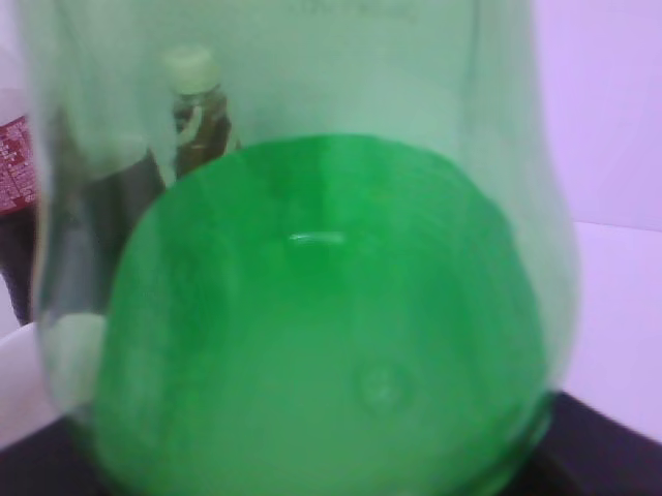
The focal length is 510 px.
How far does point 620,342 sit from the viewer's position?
23.8 centimetres

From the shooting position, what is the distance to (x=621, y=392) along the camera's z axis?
21.6 cm

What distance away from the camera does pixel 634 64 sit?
0.299 m

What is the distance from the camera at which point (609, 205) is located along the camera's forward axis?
338 mm

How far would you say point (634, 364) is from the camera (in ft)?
0.746

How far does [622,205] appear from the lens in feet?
1.096
